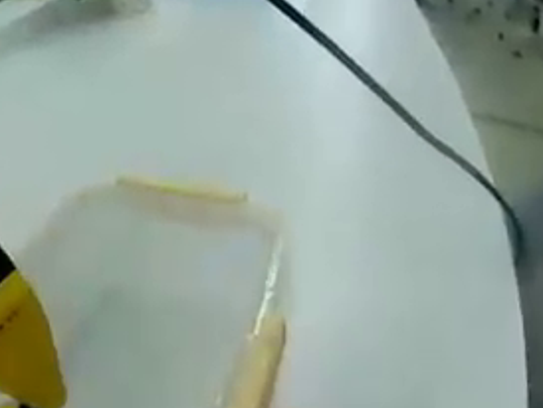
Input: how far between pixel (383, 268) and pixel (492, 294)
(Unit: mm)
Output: About 77 millimeters
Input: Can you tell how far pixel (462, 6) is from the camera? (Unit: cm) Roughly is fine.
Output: About 314 centimeters
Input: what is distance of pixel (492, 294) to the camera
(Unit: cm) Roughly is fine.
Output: About 24 centimeters
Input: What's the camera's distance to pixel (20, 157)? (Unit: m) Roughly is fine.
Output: About 0.33 meters
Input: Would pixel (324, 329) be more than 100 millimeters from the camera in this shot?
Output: Yes
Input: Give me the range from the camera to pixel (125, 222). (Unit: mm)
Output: About 270 millimeters
